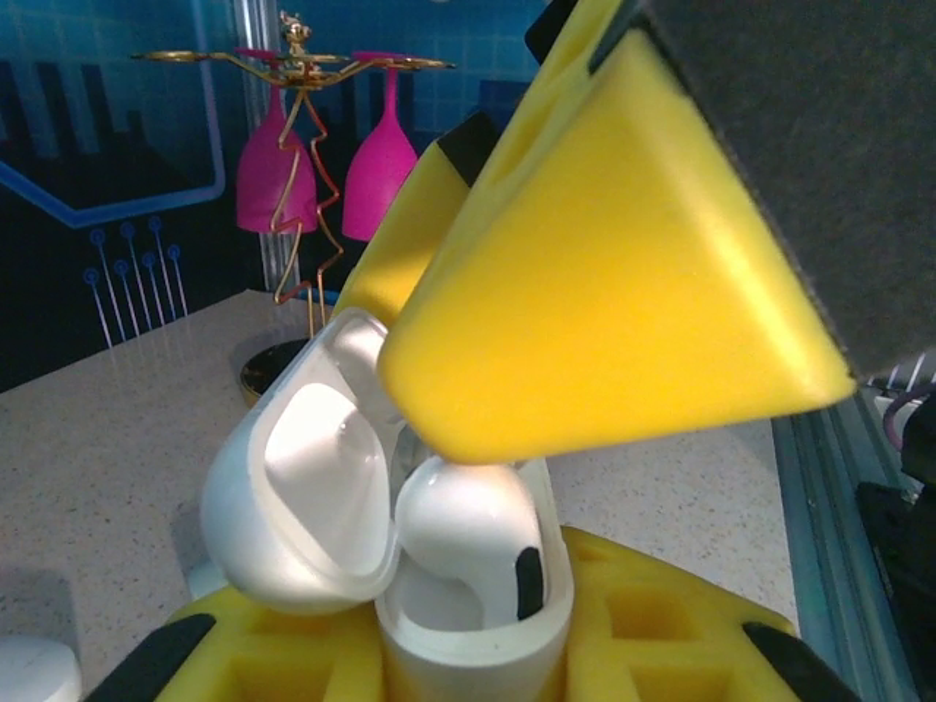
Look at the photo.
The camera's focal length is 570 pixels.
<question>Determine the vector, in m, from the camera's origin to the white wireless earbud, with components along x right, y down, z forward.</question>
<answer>0.000, 0.017, 0.058</answer>
